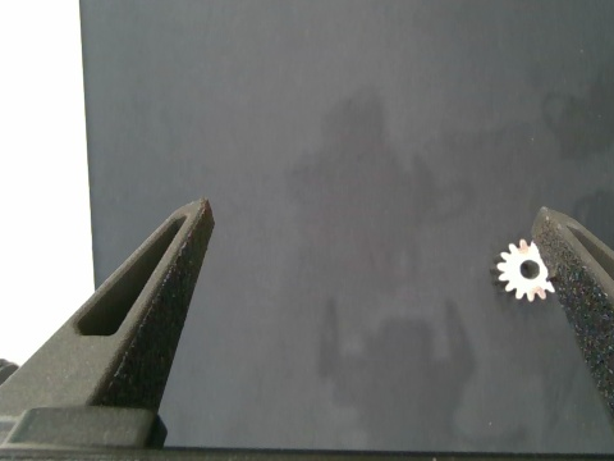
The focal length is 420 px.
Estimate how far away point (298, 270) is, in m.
0.396
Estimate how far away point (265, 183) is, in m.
0.416
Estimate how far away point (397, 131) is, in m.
0.407
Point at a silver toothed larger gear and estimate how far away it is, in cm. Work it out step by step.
Pixel: (522, 269)
Edge pixels: (510, 245), (534, 299)
Size in pixels = sqrt((534 - 510)^2 + (299 - 245)^2) = 59 px
Physical size ≈ 4.8 cm
Depth = focal length * physical size / size in pixels = 420 * 4.8 / 59 = 34.2 cm
